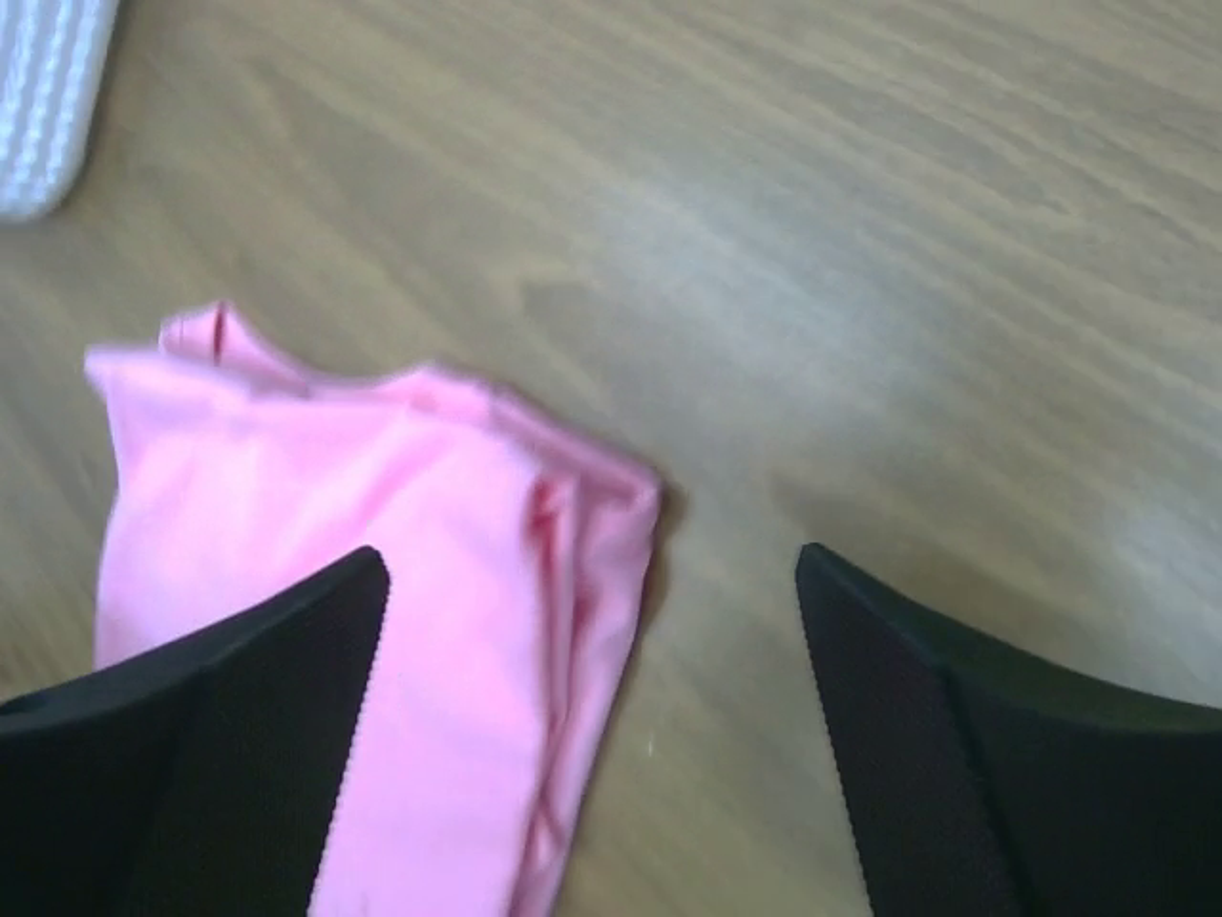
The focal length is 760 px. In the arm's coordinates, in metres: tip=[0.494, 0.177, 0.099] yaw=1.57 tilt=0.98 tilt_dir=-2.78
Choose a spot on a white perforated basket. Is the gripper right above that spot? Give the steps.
White perforated basket: pixel (52, 39)
Where the gripper would land: (727, 532)
Error right in the image ~ -0.323 m
Error up in the image ~ 0.225 m
Image right, in the arm's axes = (cos(yaw), sin(yaw)) = (cos(1.57), sin(1.57)) = (0.001, 1.000)
Image up, in the arm's axes = (-sin(yaw), cos(yaw)) = (-1.000, 0.001)
Move = error right * image right + error up * image up = -0.323 * (0.001, 1.000) + 0.225 * (-1.000, 0.001) = (-0.225, -0.323) m
Goal = tip + move = (0.494, 0.177) + (-0.225, -0.323) = (0.269, -0.146) m
Length of the move = sqrt((-0.225)**2 + (-0.323)**2) = 0.394 m
Lined up (within 0.02 m)? 0.394 >= 0.02, so no
